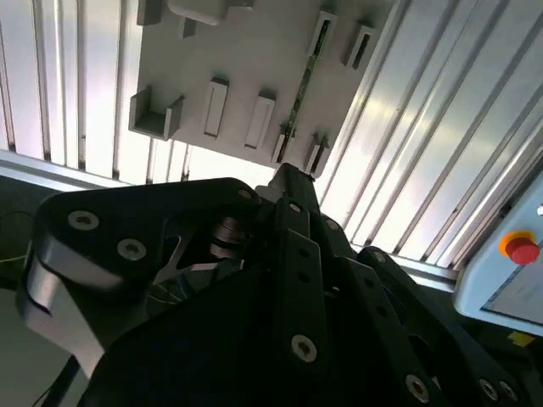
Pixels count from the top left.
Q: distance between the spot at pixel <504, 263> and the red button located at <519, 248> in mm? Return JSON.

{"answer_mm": 42}

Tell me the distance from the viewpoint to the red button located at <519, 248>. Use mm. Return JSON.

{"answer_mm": 356}

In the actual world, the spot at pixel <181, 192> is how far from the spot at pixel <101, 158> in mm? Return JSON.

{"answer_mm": 331}

